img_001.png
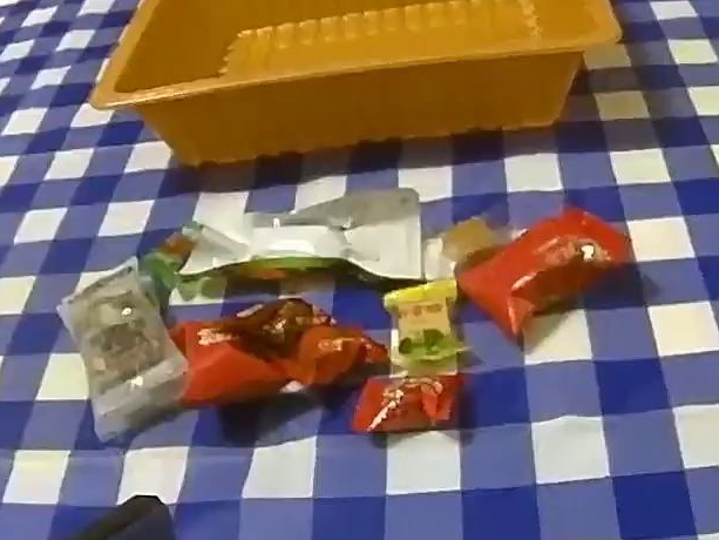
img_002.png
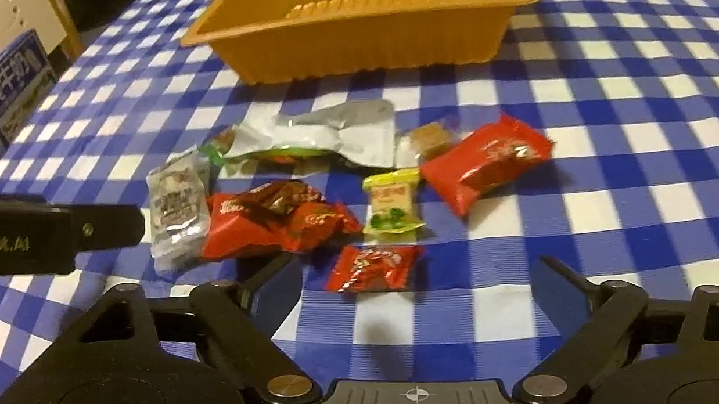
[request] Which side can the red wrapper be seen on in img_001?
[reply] right
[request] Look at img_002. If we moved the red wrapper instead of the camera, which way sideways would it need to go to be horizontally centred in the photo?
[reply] left
